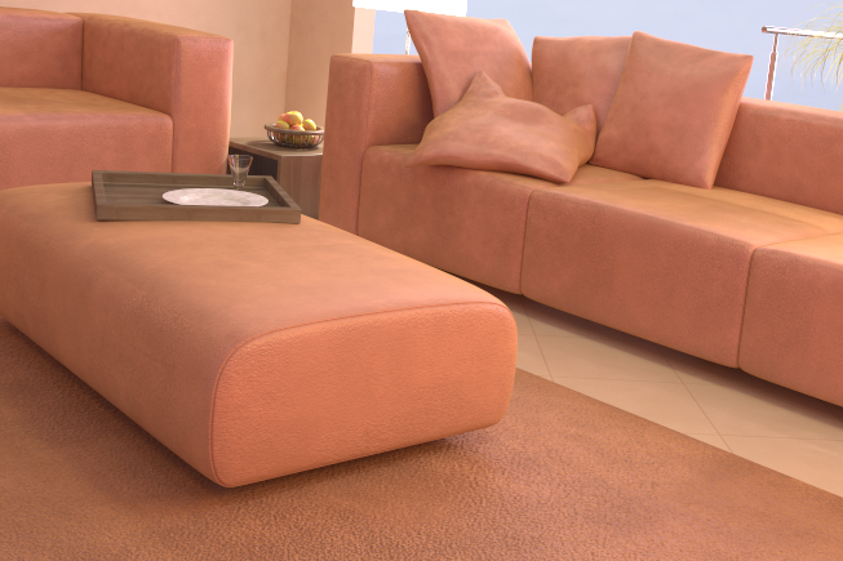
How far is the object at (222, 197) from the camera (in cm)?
271.3
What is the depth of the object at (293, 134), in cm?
433.7
